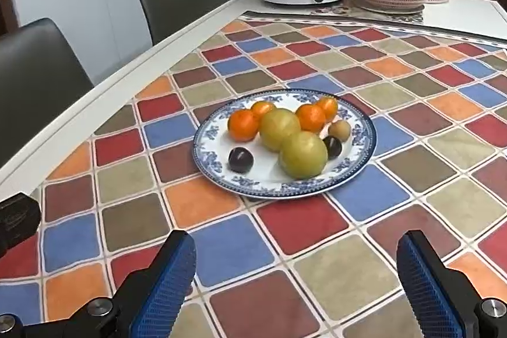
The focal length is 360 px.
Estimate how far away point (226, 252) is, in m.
0.306
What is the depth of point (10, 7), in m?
0.762
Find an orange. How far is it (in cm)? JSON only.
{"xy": [243, 122], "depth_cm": 41.7}
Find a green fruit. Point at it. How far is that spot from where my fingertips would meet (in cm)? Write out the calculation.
Where the fingertips would meet: pixel (299, 237), depth: about 12.9 cm
Green fruit: pixel (302, 158), depth: about 35.9 cm
Ahead = object depth - fingertip depth = 35.9 - 12.9 = 23.0 cm
Right of the fingertips: about 0.5 cm
Down from the fingertips: about -1.6 cm
Straight-line distance = sqrt(ahead^2 + right^2 + down^2) = sqrt(23.0^2 + 0.5^2 + (-1.6)^2) = 23.1 cm
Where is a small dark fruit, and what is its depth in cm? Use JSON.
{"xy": [240, 158], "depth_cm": 37.8}
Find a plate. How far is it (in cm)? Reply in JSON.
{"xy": [266, 182], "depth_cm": 36.7}
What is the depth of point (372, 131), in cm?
42.4
